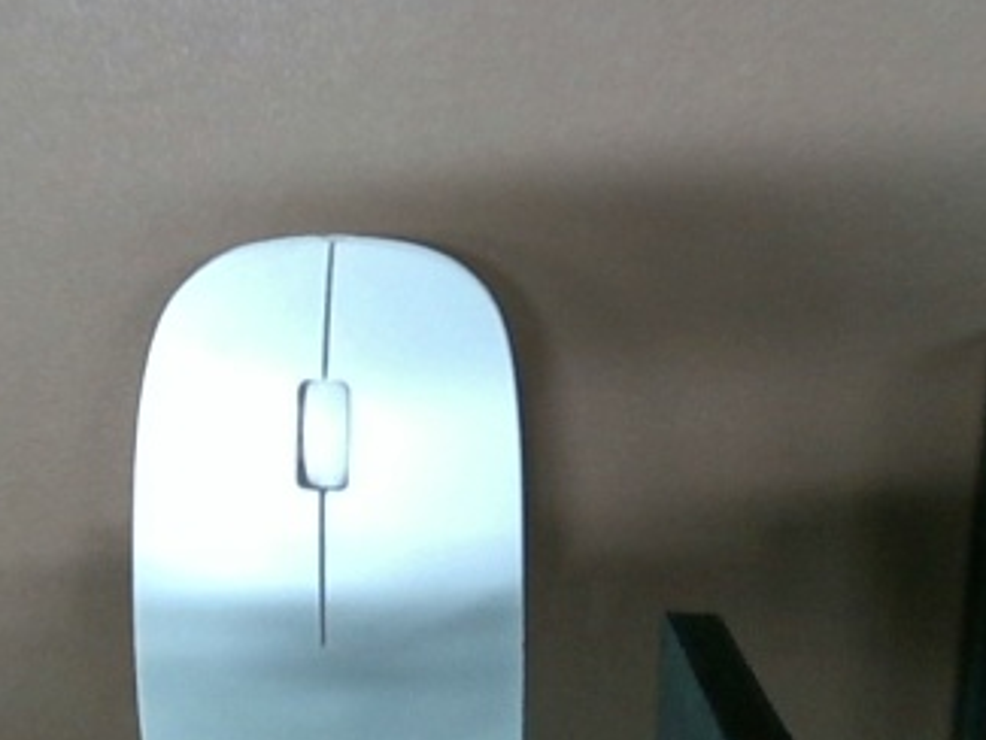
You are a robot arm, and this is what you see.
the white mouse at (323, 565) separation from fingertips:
0.010 meters
